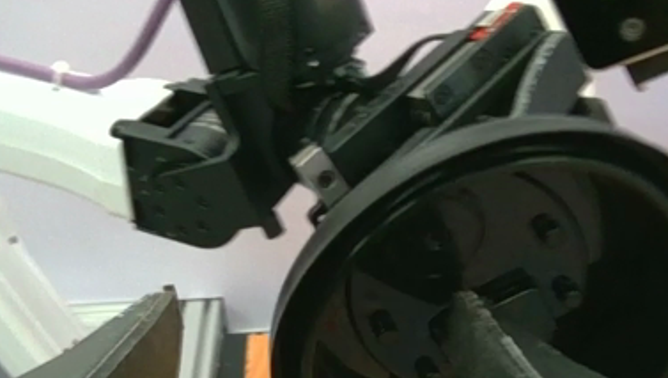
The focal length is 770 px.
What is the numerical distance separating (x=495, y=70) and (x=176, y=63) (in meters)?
0.555

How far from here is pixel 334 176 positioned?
0.831 feet

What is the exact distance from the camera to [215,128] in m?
0.361

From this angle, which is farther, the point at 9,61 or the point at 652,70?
the point at 9,61

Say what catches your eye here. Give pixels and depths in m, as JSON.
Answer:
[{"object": "lid", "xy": [615, 249], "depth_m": 0.153}]

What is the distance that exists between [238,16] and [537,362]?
0.240 m

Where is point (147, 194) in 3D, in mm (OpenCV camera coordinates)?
(-91, 3, 371)

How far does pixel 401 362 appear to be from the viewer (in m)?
0.160

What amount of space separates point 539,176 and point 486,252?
18 mm

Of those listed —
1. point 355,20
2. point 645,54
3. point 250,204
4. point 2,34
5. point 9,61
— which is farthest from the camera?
point 2,34

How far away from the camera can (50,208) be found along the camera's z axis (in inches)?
33.65

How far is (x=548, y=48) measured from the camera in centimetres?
25.2

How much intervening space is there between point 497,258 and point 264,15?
184 mm

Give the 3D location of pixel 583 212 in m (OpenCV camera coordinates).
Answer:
(0.048, 0.005, 0.148)

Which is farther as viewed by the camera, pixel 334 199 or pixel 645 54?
pixel 645 54

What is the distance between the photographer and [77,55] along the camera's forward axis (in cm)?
77.1

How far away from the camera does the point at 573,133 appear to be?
0.450 ft

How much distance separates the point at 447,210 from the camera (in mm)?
144
